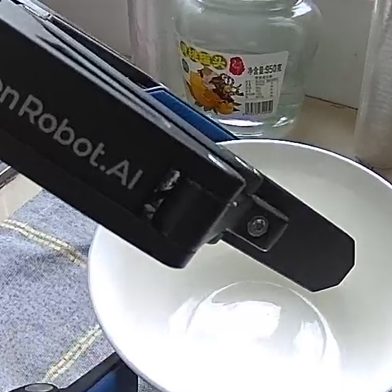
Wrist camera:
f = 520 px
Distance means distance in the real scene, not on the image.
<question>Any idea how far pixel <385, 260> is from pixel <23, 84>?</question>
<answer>The real-world distance between pixel <385, 260> and pixel <23, 84> is approximately 11.8 cm.</answer>
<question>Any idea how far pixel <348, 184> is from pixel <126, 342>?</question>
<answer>The real-world distance between pixel <348, 184> and pixel <126, 342> is approximately 9.0 cm.</answer>
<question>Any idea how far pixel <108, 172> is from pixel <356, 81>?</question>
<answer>The real-world distance between pixel <108, 172> and pixel <356, 81> is approximately 40.6 cm.</answer>
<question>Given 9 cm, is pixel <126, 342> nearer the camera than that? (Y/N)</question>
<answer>N</answer>
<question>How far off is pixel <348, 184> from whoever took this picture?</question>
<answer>The camera is separated from pixel <348, 184> by 16.6 cm.</answer>
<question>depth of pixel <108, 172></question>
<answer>Pixel <108, 172> appears at a camera distance of 7.7 cm.</answer>
